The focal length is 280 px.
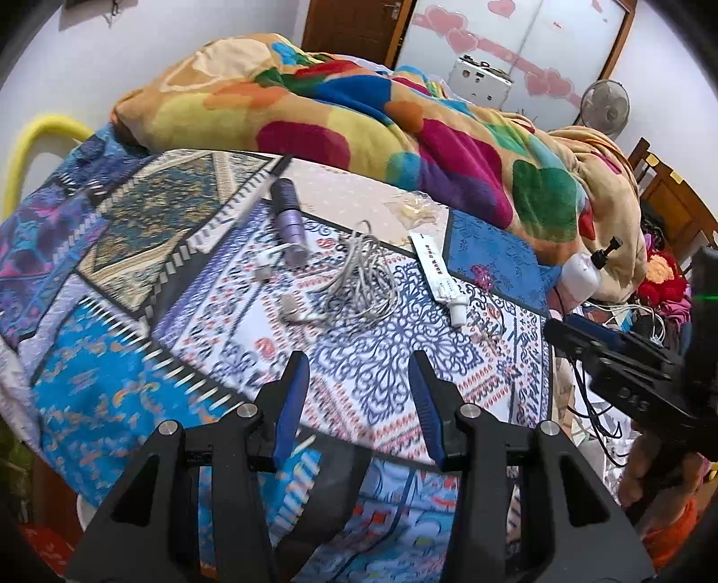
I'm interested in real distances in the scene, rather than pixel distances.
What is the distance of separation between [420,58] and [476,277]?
75.22 inches

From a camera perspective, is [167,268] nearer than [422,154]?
Yes

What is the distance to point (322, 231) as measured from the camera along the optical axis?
0.24m

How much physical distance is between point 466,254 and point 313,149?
240 millimetres

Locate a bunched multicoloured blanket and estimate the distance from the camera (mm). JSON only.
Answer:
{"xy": [359, 116], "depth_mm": 346}

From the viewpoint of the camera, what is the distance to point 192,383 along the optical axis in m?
0.15

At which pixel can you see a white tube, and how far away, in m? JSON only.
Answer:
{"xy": [438, 278], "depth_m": 0.232}

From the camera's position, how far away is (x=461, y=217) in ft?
1.00

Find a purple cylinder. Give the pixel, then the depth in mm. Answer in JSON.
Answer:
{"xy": [290, 215], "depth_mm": 219}

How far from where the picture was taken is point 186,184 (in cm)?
25.5

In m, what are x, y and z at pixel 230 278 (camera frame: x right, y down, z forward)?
(-0.100, -0.009, 0.198)

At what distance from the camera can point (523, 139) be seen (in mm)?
375

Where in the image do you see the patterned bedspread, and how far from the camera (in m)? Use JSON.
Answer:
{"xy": [135, 323], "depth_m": 0.158}

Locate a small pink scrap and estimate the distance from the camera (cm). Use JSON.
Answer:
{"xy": [480, 273], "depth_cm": 25.7}

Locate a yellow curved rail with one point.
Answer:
[27, 148]

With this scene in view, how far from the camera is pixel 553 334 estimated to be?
0.523 ft

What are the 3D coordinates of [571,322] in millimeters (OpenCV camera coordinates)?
(178, 28, 180)

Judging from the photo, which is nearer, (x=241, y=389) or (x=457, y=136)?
(x=241, y=389)

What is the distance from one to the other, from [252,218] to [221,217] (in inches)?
1.29

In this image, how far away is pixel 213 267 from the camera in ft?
0.66

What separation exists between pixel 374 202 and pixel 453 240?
92 mm

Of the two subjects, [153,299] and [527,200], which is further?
[527,200]

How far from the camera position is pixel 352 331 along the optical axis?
0.644 ft
